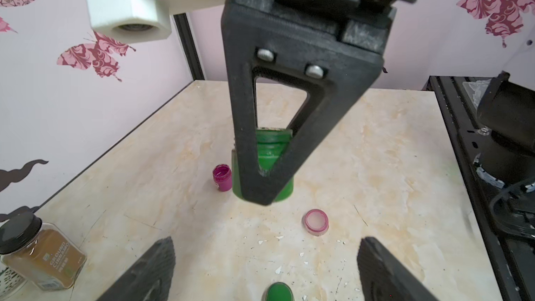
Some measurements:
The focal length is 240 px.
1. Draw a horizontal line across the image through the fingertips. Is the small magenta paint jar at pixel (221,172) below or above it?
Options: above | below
above
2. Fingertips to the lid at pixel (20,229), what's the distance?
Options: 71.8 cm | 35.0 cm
35.0 cm
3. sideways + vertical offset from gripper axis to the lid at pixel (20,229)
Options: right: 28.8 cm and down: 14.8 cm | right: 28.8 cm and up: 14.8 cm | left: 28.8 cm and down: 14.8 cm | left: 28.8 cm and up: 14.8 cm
left: 28.8 cm and down: 14.8 cm
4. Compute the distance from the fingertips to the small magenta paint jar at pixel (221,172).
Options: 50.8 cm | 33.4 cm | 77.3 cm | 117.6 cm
33.4 cm
